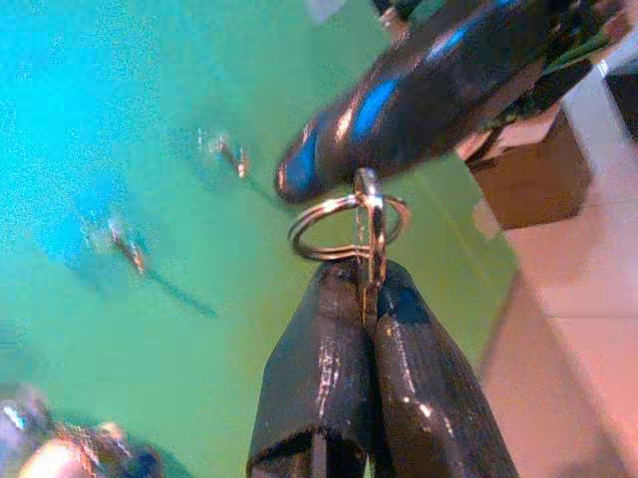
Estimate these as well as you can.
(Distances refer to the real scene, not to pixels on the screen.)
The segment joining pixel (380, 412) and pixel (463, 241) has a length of 38.6 cm.
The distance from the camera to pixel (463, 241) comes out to 42.0 cm.
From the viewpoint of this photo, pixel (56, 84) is 22.0 cm away.
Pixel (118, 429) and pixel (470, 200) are 38.2 cm apart.
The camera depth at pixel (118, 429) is 20.7 cm.
